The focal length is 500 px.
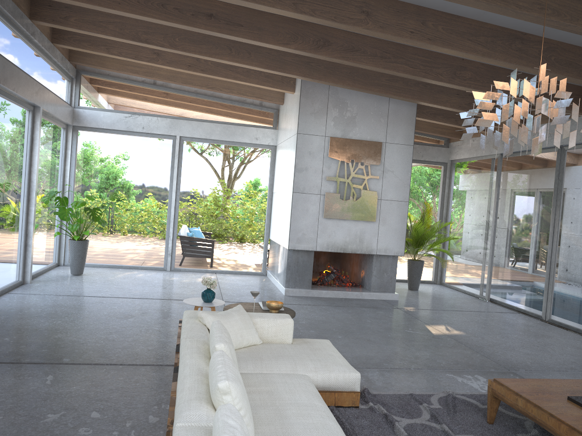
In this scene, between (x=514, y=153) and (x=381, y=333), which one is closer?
(x=381, y=333)

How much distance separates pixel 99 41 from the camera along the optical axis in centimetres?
806

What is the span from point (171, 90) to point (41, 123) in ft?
9.37

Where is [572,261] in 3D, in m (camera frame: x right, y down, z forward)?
(4.16, 0.65, 7.45)

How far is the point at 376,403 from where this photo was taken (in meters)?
3.96

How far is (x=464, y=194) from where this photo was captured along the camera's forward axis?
34.1 ft

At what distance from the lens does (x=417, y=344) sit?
588 cm

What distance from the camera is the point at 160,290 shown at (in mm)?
7940

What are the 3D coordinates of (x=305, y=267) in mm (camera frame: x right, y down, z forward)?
(245, 840, 8510)

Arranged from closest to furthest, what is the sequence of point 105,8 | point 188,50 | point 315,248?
point 105,8 < point 188,50 < point 315,248

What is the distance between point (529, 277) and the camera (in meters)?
8.37

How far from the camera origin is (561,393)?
3.53 m

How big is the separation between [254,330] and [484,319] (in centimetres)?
474

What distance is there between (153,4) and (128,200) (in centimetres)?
418

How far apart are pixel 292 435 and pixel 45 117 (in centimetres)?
733

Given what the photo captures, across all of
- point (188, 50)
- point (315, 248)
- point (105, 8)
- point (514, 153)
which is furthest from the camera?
point (514, 153)

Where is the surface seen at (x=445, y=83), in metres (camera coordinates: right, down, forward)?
(2.09, -1.82, 6.79)

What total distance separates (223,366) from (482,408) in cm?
249

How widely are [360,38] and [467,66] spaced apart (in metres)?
1.55

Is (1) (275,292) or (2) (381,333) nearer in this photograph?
(2) (381,333)

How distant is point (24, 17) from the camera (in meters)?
6.64

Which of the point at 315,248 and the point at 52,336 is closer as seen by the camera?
the point at 52,336

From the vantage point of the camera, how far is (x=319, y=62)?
25.1 ft
